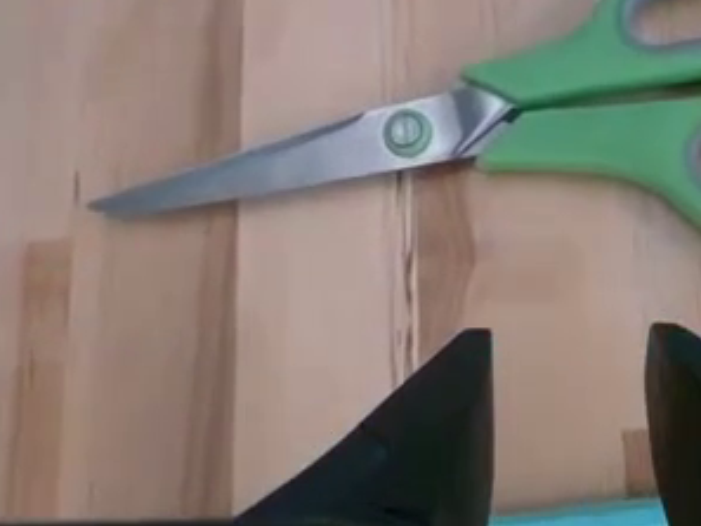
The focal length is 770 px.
Distance from the green-handled scissors at <669, 119> to the spot at <629, 232> (cm)?

About 2.6cm.

Distance from the spot at <367, 97> to the spot at <100, 128> (cm)?

About 7.1cm.

Distance from the spot at <154, 140> to the spot at <164, 279> (cm)?

About 3.6cm.

Distance from the spot at <128, 371> to the spot at <650, 168> (cm)?

About 13.1cm.

How much distance separates the camera from the green-handled scissors at <669, 119> (cm)?

About 15.5cm.

Could you estimate how far the spot at <164, 279> is from the camera (cm)?

About 19.6cm.

How far is the spot at <100, 128> from me, looking through this camera (cm)?

About 20.8cm.

